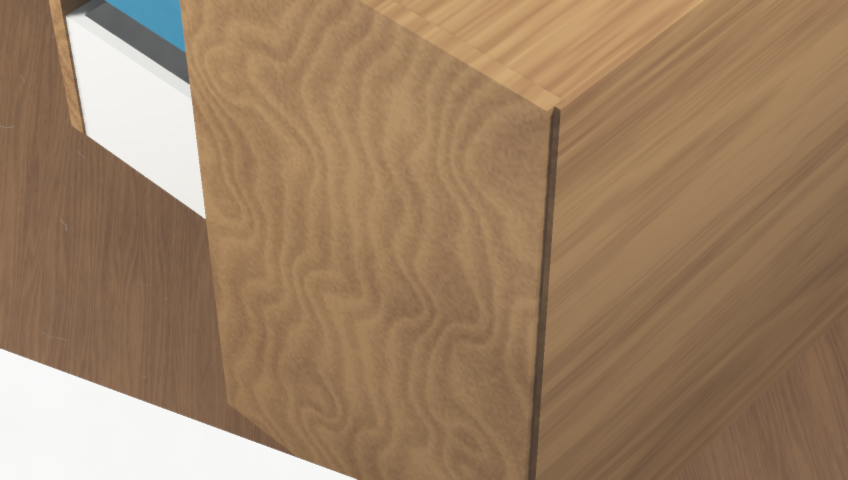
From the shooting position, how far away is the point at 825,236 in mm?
1178

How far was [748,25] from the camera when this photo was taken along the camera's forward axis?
0.931 m

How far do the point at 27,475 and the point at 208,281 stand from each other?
41.9 cm

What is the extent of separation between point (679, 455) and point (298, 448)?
0.791ft

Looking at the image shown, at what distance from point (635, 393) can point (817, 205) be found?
17.6cm

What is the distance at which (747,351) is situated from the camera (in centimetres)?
117.5

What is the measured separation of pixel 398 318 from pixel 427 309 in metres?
0.032

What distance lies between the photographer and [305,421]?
1167mm

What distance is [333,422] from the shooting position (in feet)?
3.740

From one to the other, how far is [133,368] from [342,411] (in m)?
0.198

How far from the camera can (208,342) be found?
1.272m

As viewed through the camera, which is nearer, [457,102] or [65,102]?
[457,102]

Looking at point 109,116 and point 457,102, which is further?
point 109,116

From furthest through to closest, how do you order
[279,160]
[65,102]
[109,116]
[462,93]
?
[65,102]
[109,116]
[279,160]
[462,93]

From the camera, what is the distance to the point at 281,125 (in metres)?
0.991

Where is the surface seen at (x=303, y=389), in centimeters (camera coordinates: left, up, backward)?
(7.4, -9.1, -114.4)

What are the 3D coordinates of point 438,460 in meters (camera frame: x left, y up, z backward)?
(-0.008, -0.126, -1.071)

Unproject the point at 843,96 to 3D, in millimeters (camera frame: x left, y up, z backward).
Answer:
(-242, 83, -1079)

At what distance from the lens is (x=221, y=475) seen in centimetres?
90.3

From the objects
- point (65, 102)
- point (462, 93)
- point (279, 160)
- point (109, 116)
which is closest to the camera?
point (462, 93)

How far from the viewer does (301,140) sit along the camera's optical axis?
38.77 inches

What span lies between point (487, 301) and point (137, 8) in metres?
0.284
